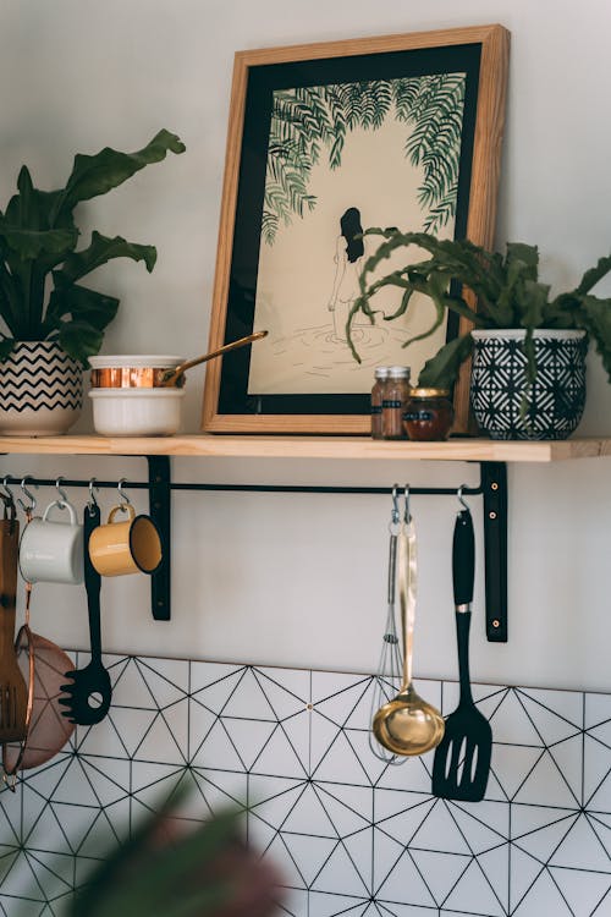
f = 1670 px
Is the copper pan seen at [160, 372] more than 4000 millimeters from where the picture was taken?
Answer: No.
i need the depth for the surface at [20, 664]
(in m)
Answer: It's roughly 2.171 meters from the lens.
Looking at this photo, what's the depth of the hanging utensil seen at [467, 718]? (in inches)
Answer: I'd estimate 75.7 inches.
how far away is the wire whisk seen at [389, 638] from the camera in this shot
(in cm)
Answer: Its depth is about 197.5 centimeters.
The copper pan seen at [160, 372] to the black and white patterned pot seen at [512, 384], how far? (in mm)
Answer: They're about 422 millimeters apart.
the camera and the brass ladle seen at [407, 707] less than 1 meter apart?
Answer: No.
